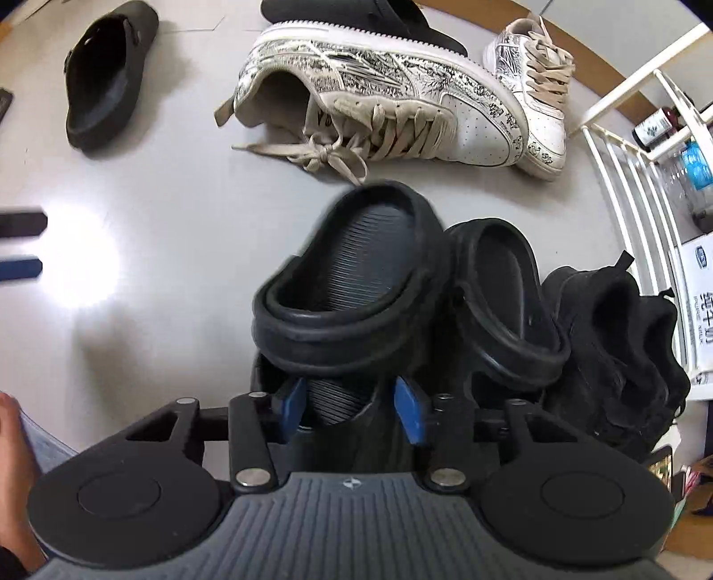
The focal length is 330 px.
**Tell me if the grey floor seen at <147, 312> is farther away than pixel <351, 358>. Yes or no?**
Yes.

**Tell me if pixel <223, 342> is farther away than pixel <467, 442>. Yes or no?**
Yes.

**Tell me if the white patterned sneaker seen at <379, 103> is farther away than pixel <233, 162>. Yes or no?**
No.

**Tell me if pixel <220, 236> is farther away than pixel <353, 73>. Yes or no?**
Yes.

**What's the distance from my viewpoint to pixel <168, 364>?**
24.3 cm.

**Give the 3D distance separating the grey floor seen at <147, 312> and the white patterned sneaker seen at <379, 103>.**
26.5 cm.

